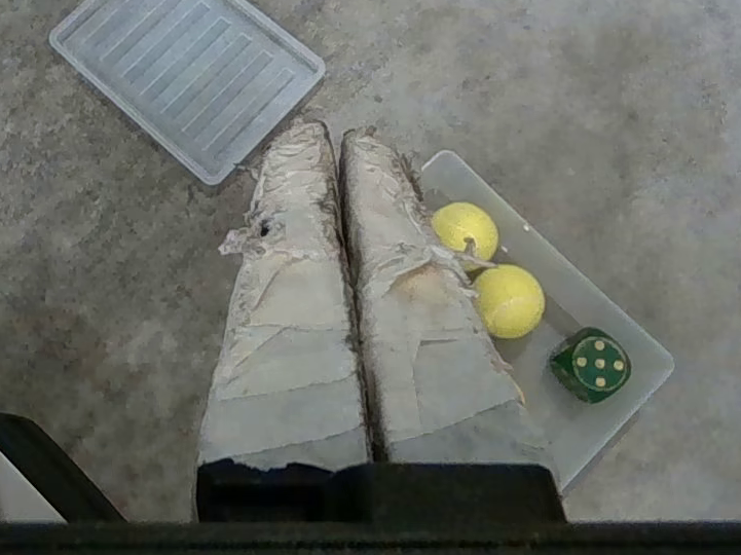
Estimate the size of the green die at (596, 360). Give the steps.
Real span ≈ 5.8 cm
Edge pixels: (564, 387), (617, 343)
Span in the image = √((617 − 564)² + (387 − 343)²) = 69 px
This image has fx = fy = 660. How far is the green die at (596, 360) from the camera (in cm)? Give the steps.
Distance = focal length × real span ÷ span in the image = 660 × 5.8 ÷ 69 = 55.5 cm
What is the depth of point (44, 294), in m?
0.66
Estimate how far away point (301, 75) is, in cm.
71.2
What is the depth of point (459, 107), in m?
0.69
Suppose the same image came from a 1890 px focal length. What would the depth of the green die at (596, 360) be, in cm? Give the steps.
Distance = focal length × real span ÷ span in the image = 1890 × 5.8 ÷ 69 = 158.9 cm
